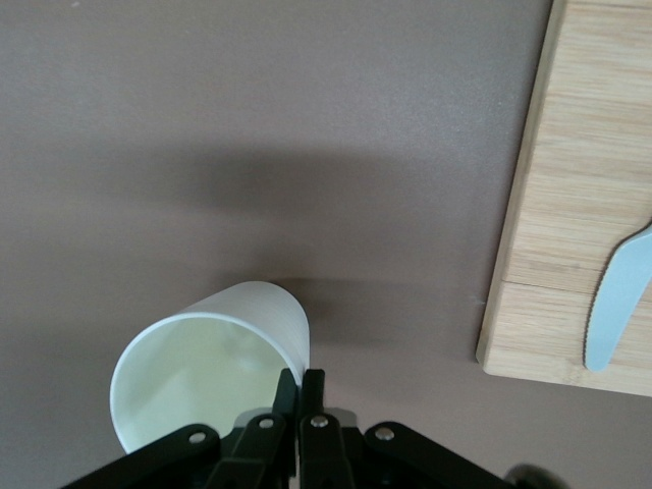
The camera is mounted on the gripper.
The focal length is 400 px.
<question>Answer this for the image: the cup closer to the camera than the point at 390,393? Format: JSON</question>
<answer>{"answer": true}</answer>
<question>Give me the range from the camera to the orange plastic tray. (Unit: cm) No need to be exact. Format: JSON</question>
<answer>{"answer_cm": null}</answer>
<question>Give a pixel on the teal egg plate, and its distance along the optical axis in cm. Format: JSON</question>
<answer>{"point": null, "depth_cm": null}</answer>
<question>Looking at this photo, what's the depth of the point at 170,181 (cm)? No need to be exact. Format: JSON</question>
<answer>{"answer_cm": 22}</answer>
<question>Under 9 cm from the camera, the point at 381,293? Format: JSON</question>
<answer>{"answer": false}</answer>
